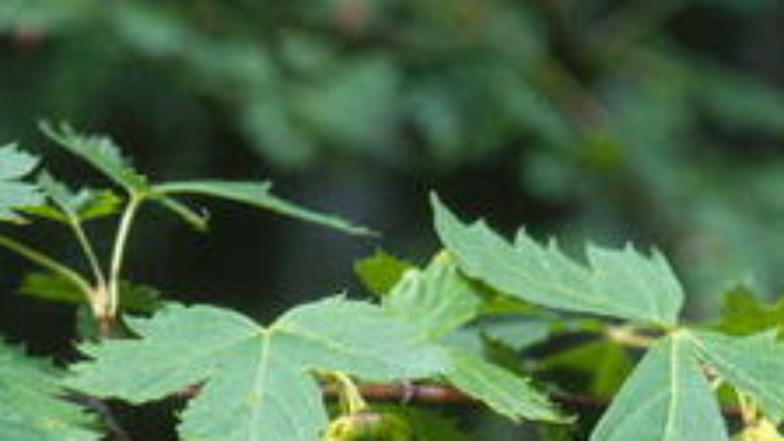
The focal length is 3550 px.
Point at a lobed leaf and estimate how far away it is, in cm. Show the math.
Pixel: (253, 372)
Edges: (75, 386), (442, 358)
Span in the image = sqrt((442 - 75)^2 + (386 - 358)^2) = 368 px
Actual span: about 4.7 cm
Depth = focal length * actual span / span in the image = 3550 * 4.7 / 368 = 45.3 cm
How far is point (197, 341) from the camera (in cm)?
45.7
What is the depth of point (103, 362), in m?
0.45
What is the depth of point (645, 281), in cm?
47.4
